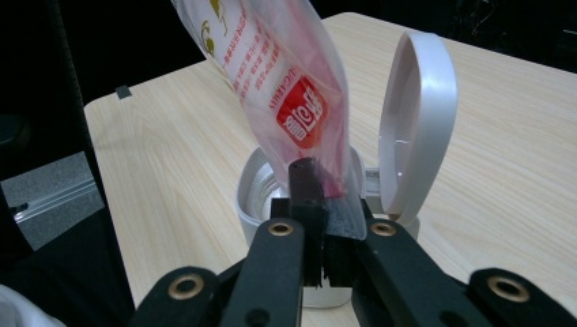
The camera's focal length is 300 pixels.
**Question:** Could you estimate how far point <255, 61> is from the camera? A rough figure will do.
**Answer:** about 0.12 m

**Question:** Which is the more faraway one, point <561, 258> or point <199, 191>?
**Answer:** point <199, 191>

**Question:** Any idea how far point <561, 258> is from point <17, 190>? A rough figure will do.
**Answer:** about 1.67 m

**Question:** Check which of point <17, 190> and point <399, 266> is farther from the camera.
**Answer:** point <17, 190>

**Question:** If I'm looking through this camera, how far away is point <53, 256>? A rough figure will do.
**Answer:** about 0.35 m

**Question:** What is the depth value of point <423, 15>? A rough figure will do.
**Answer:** about 1.36 m

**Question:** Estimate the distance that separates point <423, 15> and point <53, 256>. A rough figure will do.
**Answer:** about 1.58 m

